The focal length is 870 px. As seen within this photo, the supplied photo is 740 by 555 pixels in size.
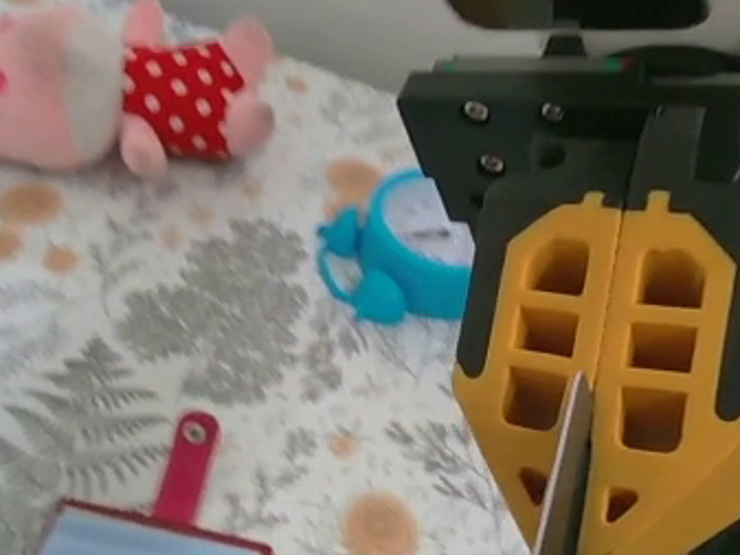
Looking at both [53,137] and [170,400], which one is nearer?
[170,400]

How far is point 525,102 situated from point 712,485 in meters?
0.079

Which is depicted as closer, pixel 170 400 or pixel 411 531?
pixel 411 531

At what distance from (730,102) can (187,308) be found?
0.406m

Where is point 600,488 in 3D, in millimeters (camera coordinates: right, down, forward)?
(38, 34, 138)

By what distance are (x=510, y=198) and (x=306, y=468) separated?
317mm

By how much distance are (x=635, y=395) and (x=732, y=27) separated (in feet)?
0.230

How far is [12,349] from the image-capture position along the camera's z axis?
0.472 meters

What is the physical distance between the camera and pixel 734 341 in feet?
0.445

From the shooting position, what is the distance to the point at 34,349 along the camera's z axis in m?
0.474

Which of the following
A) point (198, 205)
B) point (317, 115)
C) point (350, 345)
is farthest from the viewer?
point (317, 115)

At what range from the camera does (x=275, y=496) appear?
17.13 inches

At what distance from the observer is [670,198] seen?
5.77 inches

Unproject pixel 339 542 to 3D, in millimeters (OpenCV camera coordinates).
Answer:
(-15, 132, 424)

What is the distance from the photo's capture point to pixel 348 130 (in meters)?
0.674

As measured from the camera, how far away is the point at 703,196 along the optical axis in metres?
0.144

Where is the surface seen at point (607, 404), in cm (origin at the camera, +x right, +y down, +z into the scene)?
(3.9, 2.1, 14.1)

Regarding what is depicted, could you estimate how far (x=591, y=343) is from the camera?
144mm

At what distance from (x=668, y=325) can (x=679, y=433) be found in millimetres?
19

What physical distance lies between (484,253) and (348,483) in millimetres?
312

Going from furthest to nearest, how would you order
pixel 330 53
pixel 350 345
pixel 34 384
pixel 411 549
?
pixel 330 53 → pixel 350 345 → pixel 34 384 → pixel 411 549

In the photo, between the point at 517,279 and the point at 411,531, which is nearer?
the point at 517,279

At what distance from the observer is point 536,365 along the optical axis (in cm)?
14.7
